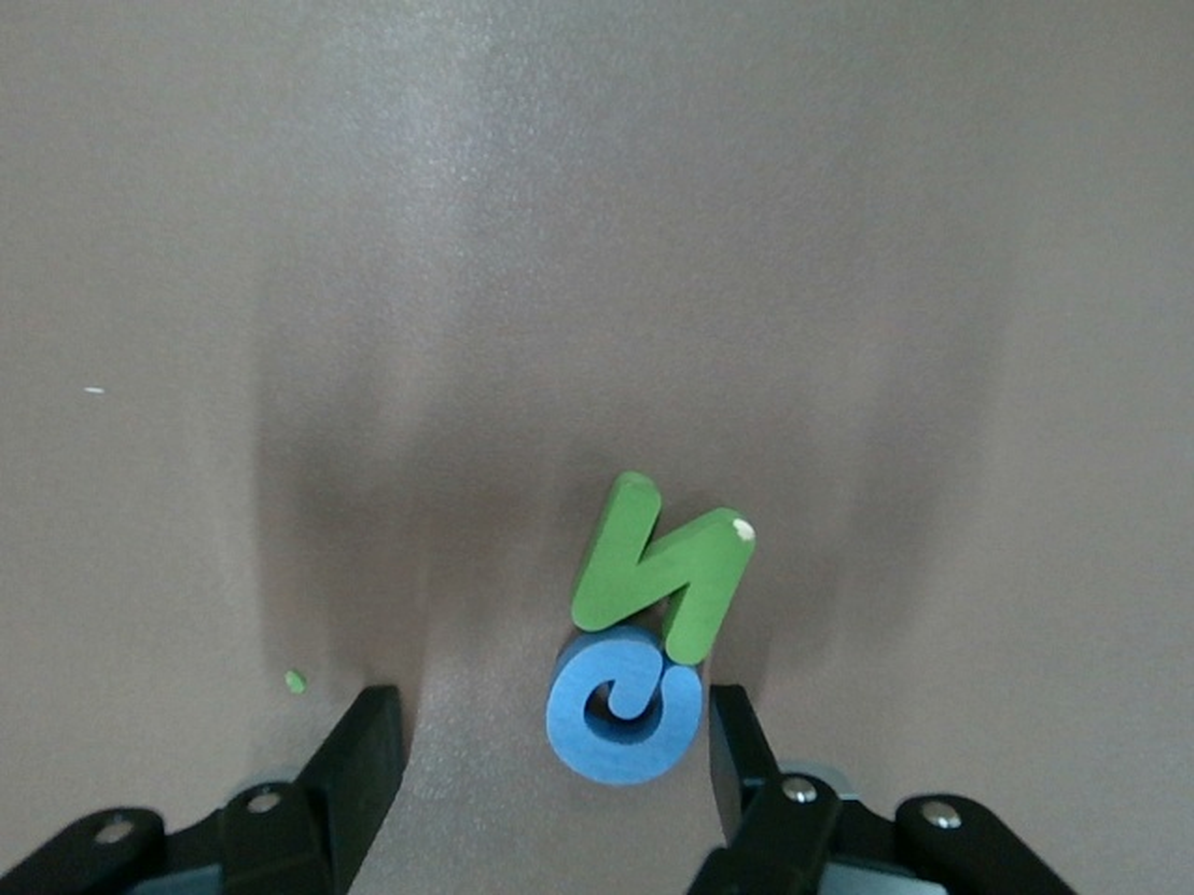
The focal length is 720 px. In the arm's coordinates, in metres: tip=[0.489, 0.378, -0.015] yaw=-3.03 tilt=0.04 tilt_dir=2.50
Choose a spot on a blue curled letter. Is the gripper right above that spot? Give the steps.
Blue curled letter: at (625, 718)
Spot straight below the gripper: (553, 713)
Error right in the image ≈ 0.016 m
Error up in the image ≈ 0.005 m
Image right, in the arm's axes = (cos(yaw), sin(yaw)) = (cos(-3.03), sin(-3.03)) = (-0.994, -0.111)
Image up, in the arm's axes = (-sin(yaw), cos(yaw)) = (0.111, -0.994)
Move = error right * image right + error up * image up = 0.016 * (-0.994, -0.111) + 0.005 * (0.111, -0.994) = (-0.015, -0.007) m
New position = tip + move = (0.489, 0.378) + (-0.015, -0.007) = (0.474, 0.371) m
Length of the move = sqrt((-0.015)^2 + (-0.007)^2) = 0.017 m
Lined up (within 0.02 m)? 0.017 < 0.02, so yes
